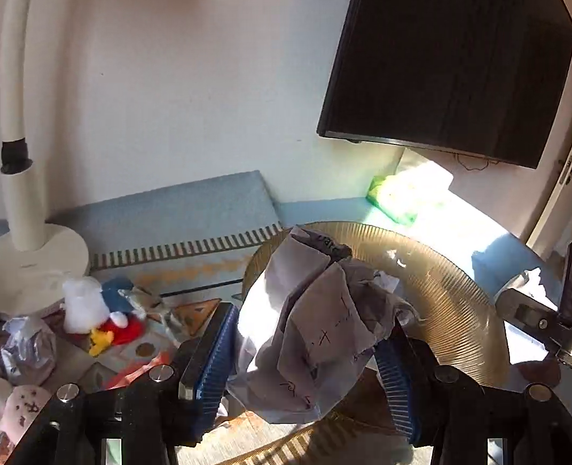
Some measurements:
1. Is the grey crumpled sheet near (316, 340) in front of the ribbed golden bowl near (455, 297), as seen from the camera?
Yes
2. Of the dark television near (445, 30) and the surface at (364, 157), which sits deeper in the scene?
The surface at (364, 157)
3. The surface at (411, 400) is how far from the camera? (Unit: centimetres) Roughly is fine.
About 7 centimetres
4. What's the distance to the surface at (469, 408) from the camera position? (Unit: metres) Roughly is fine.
About 0.06 metres
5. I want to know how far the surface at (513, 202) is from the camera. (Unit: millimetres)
About 1178 millimetres
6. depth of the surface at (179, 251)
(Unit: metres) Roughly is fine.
About 0.39 metres
